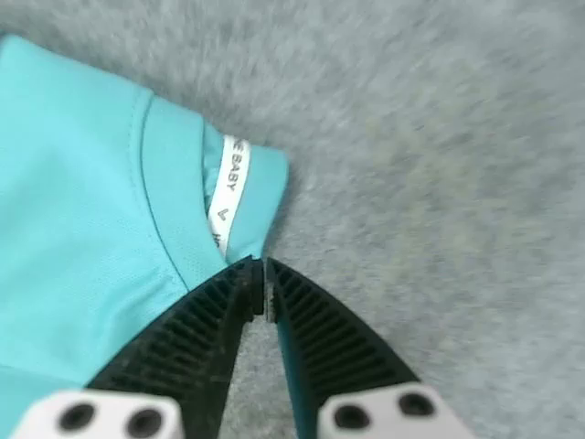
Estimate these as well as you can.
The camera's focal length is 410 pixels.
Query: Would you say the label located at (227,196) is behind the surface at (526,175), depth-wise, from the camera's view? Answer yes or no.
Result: No.
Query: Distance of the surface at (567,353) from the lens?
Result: 22.8 cm.
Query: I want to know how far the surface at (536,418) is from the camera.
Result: 23.8 cm.
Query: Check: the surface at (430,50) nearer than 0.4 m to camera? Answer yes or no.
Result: Yes.
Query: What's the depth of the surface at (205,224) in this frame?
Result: 15.8 cm.
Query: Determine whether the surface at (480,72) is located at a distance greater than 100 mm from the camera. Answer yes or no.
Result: Yes.
